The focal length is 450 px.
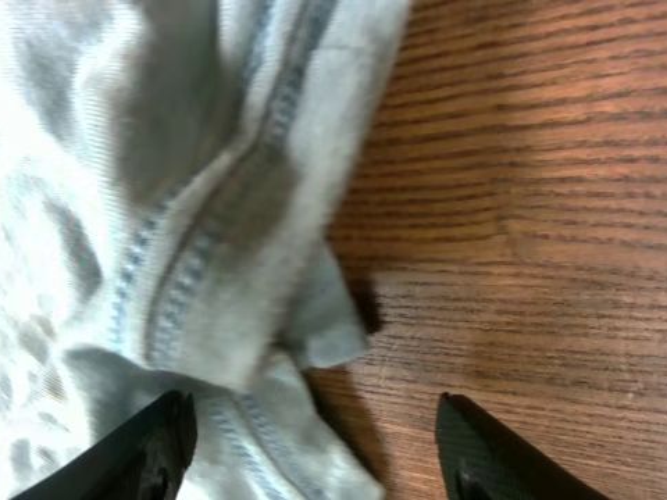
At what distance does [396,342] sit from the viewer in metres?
0.11

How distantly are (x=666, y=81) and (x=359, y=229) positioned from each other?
59 mm

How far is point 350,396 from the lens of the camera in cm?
11.7

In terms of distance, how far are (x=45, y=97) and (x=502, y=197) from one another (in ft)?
0.35

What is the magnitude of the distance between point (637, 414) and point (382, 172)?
0.234ft

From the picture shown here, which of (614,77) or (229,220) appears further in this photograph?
(229,220)

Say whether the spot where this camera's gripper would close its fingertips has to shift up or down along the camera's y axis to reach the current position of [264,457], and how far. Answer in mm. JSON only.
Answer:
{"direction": "down", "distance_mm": 23}

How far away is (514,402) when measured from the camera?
10.2cm

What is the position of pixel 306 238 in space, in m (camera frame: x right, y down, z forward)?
(-0.006, -0.003, 0.099)

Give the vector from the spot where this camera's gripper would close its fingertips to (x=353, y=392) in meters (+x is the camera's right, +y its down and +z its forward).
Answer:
(0.009, 0.002, 0.021)

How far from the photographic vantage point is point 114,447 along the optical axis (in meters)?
0.07

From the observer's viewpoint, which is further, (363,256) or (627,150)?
(363,256)

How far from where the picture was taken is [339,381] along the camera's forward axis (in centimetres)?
11.6

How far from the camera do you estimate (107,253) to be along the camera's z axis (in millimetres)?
101

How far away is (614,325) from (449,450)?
0.132ft

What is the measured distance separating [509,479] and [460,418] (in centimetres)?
1.9

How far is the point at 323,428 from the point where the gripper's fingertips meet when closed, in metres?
0.03

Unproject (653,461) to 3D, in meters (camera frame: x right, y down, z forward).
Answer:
(0.066, 0.044, 0.096)

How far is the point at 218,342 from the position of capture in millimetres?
102

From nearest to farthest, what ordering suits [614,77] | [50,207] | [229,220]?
1. [614,77]
2. [229,220]
3. [50,207]

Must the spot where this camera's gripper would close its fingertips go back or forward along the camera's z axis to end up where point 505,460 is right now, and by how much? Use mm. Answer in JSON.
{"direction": "back", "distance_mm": 29}

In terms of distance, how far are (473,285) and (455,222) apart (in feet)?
0.05

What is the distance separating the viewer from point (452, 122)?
8.6 centimetres

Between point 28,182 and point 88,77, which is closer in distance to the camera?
point 88,77

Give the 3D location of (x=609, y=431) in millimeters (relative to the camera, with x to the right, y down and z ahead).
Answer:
(58, 38, 97)

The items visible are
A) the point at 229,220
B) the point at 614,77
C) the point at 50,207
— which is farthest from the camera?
the point at 50,207

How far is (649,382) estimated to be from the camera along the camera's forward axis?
3.56 inches
